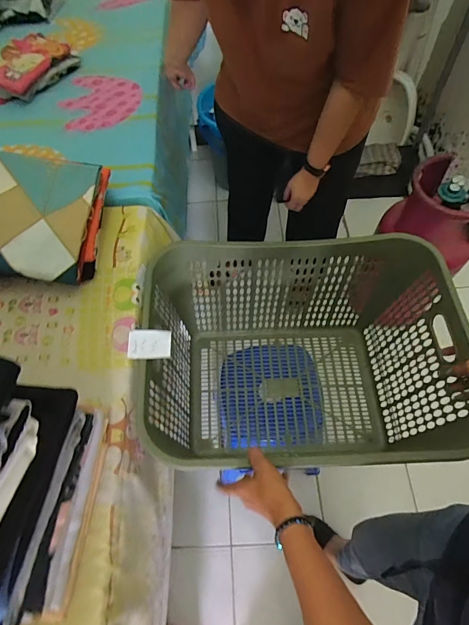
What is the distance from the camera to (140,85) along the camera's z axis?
3.260 feet

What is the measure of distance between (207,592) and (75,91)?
149.9 cm

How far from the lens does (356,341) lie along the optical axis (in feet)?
3.06

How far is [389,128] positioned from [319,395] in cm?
155.9

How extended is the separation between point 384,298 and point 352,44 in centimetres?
50.0

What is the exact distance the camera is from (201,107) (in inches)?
64.01

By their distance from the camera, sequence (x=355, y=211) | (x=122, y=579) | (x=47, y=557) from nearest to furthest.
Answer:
(x=47, y=557) → (x=122, y=579) → (x=355, y=211)

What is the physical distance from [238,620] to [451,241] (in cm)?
131.0

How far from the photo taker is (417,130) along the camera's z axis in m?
1.67

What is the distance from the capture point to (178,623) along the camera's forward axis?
1.00 metres

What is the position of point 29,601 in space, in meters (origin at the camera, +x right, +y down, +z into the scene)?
(-0.214, 0.301, 0.350)

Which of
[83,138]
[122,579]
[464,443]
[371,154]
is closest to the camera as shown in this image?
[122,579]

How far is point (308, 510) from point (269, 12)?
126.4 cm

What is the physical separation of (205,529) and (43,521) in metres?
0.93

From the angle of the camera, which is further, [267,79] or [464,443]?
[267,79]

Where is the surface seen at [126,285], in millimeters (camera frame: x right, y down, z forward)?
(-200, -49, 665)

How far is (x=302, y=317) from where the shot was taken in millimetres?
934

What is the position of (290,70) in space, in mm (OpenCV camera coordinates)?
(108, -470, 747)

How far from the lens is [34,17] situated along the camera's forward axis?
1.17 m

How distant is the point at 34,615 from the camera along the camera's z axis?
1.170ft

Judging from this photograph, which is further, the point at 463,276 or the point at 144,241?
the point at 463,276

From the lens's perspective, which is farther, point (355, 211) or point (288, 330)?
point (355, 211)

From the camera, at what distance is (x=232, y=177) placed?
54.28 inches
